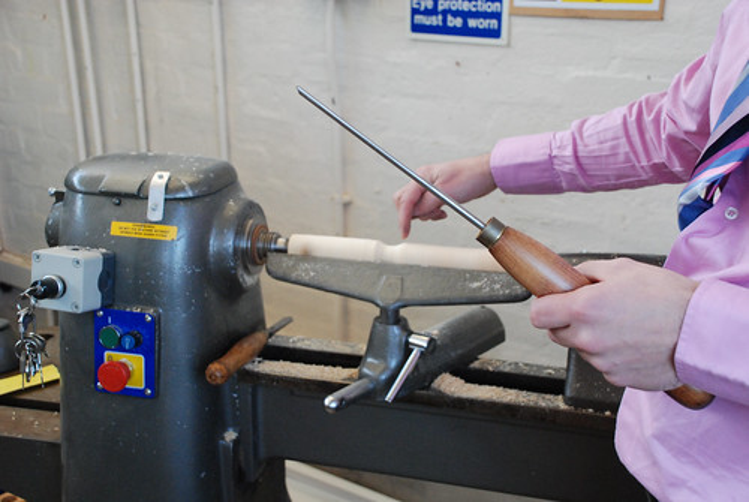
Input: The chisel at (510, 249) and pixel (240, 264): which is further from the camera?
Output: Pixel (240, 264).
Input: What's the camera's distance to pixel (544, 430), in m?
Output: 1.137 m.
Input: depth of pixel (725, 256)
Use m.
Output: 0.921 m.
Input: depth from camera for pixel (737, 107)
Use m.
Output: 0.903 m.
